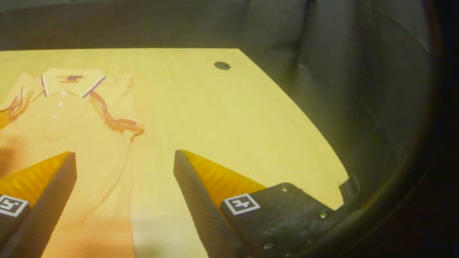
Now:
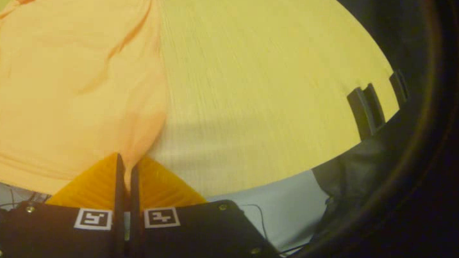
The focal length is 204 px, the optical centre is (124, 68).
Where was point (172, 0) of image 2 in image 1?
[147, 153]
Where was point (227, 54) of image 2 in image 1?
[184, 215]
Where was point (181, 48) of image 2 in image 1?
[147, 210]
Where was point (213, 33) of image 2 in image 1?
[177, 195]
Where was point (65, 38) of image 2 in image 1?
hidden
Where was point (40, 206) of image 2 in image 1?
on the gripper
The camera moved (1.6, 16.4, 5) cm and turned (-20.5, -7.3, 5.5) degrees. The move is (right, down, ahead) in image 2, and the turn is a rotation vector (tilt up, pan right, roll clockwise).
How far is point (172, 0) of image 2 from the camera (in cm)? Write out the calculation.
In image 1: (147, 153)
Lens distortion: too large to triangulate
Estimated depth ~ 31.0 cm
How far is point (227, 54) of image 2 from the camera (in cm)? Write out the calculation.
In image 1: (184, 215)
Lens distortion: too large to triangulate
Estimated depth ~ 21.9 cm
